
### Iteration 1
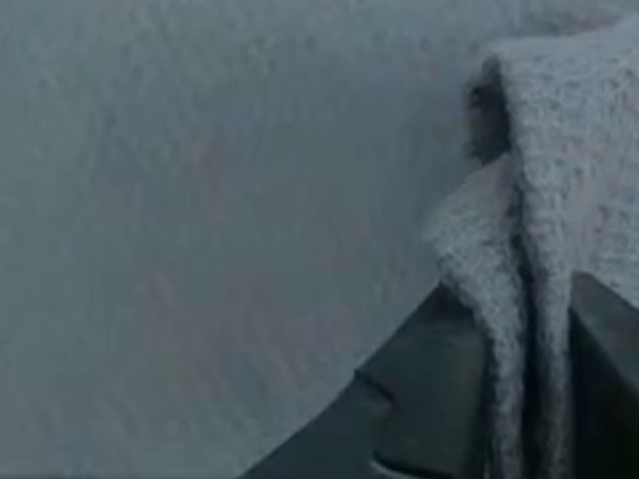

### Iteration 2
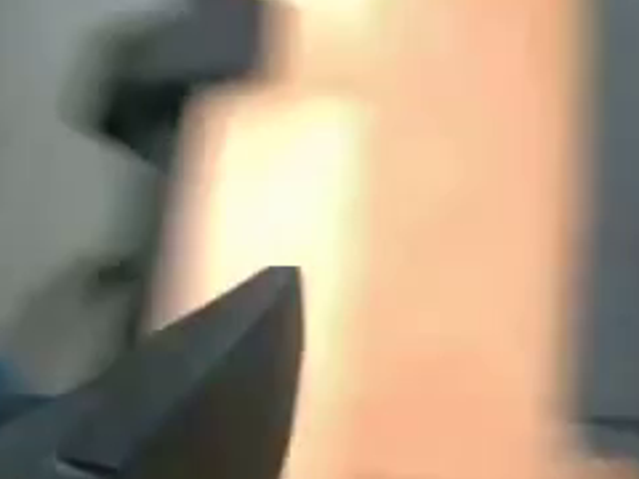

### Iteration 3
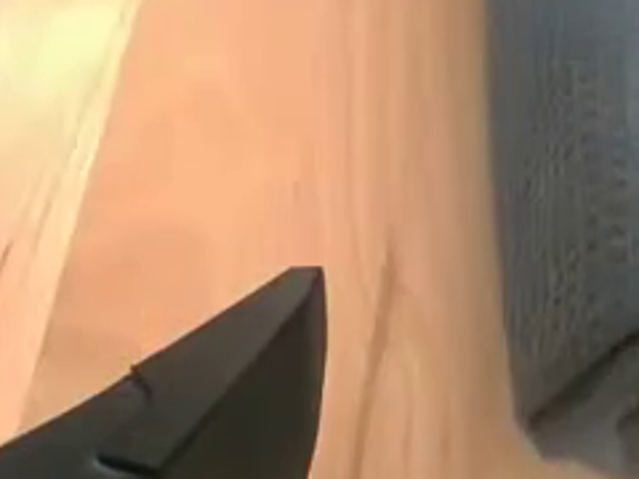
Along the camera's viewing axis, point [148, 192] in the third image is 7.7 inches out.
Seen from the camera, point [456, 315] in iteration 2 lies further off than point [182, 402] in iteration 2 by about 4.0 inches.
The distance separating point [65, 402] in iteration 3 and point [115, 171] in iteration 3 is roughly 2.0 inches.
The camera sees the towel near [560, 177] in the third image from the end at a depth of 4.4 inches.
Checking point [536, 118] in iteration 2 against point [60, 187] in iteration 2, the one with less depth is point [536, 118] in iteration 2.
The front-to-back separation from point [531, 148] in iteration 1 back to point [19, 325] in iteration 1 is 2.1 inches.
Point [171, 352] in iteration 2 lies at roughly 3.2 inches from the camera.
